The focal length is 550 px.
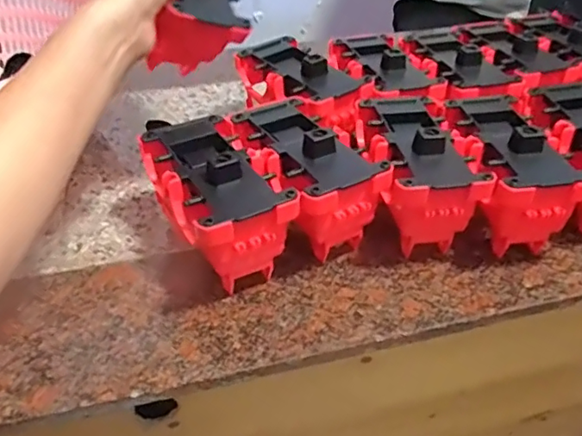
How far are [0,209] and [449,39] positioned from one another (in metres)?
0.530

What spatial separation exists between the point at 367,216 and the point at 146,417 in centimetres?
27.8

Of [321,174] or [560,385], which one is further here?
[560,385]

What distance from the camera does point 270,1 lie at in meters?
1.816

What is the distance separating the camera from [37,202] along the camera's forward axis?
31.8 centimetres

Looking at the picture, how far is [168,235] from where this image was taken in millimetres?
507

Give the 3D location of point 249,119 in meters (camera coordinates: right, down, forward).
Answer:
(-0.037, -0.090, 0.500)

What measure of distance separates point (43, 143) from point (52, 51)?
0.202 ft

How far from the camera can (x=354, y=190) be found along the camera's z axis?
43.0 cm

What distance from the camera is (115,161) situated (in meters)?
0.600

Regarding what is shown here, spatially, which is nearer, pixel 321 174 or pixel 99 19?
pixel 99 19

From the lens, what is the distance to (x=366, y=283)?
455 millimetres

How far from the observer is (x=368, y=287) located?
45.1 cm

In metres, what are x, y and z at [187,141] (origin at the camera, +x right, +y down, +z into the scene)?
(-0.087, -0.064, 0.465)

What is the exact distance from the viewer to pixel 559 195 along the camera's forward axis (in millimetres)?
419

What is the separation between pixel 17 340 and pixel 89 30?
22.8cm

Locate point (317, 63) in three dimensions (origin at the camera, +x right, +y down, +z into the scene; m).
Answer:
(0.027, -0.157, 0.554)

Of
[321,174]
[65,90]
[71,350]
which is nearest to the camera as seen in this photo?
[65,90]

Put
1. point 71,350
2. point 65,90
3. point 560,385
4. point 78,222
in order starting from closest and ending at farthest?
point 65,90, point 71,350, point 78,222, point 560,385

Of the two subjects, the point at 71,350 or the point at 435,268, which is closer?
the point at 71,350

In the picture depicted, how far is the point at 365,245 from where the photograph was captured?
0.494 meters

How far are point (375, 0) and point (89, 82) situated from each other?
61.25 inches

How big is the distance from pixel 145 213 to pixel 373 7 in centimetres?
144.2
